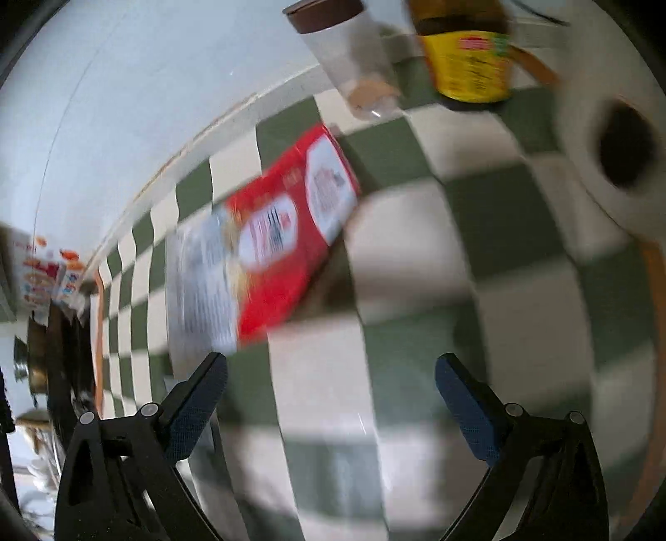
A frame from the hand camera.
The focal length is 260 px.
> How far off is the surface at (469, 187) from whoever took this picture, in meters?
approx. 0.156 meters
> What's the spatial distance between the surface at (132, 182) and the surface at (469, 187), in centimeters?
approx. 40.1 centimeters
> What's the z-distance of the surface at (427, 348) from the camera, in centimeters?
approx. 14.9 centimeters
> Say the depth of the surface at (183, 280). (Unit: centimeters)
approx. 24.9 centimeters
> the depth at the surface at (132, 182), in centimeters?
approx. 26.1 centimeters
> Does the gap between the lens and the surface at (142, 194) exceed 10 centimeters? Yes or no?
yes
